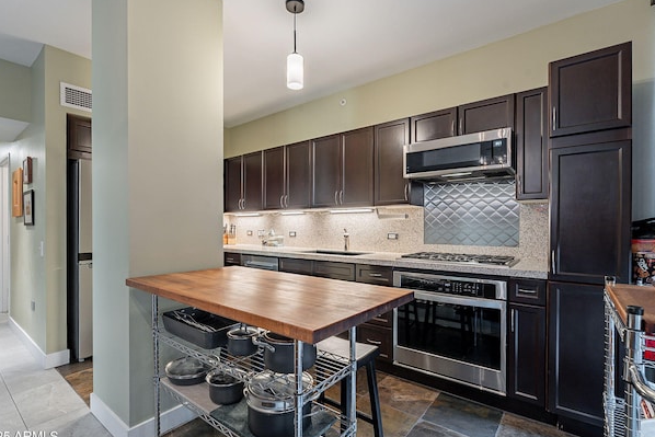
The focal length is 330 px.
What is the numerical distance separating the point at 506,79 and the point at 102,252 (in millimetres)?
3374

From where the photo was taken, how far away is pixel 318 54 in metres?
3.12

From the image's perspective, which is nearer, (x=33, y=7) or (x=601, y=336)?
(x=601, y=336)

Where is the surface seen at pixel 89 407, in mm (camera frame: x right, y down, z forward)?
(-1652, 1314, 2260)

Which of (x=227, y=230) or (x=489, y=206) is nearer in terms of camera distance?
(x=489, y=206)

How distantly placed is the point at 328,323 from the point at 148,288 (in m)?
1.12

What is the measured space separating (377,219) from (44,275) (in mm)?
3255

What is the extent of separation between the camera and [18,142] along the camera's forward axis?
375cm

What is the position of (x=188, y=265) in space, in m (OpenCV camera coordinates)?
(-0.91, 0.31, 2.15)

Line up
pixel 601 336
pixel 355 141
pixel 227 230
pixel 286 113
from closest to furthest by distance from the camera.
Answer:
pixel 601 336
pixel 355 141
pixel 286 113
pixel 227 230

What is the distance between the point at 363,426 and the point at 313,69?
3204mm

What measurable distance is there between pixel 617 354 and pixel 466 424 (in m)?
0.97

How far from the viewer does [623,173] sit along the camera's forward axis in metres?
1.88

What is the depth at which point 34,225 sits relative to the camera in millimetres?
3211

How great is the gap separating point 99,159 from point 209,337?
4.73 feet

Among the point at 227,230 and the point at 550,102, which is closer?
the point at 550,102

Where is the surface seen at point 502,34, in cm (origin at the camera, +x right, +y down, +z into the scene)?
(148, -156, 279)

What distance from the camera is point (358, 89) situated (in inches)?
150

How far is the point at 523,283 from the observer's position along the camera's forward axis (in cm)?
216

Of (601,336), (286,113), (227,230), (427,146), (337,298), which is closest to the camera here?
(337,298)

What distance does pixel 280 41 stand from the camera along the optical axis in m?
2.92

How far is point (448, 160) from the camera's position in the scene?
2.70 m

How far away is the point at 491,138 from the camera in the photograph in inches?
98.5
